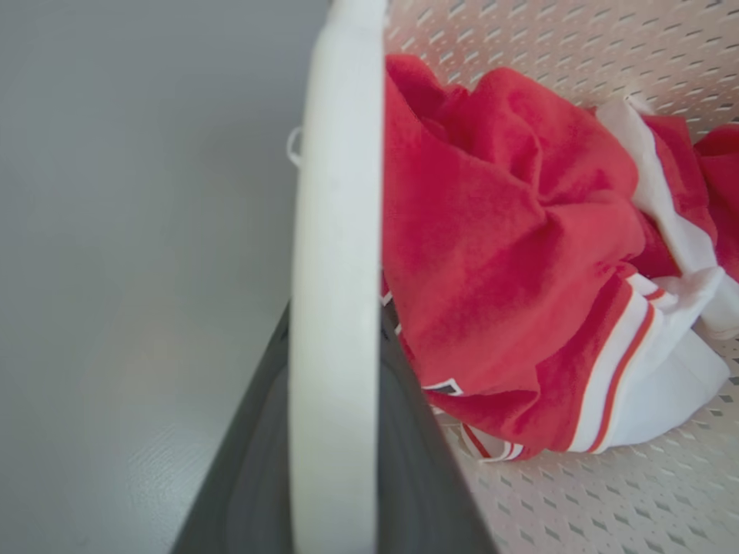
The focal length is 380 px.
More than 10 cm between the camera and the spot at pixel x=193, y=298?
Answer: Yep
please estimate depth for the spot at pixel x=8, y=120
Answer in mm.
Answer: 145 mm
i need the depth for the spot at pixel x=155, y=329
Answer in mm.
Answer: 181 mm
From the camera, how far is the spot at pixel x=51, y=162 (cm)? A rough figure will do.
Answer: 15 cm
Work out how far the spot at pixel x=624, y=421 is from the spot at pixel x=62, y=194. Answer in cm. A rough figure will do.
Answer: 27 cm
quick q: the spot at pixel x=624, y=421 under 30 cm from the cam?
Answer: Yep
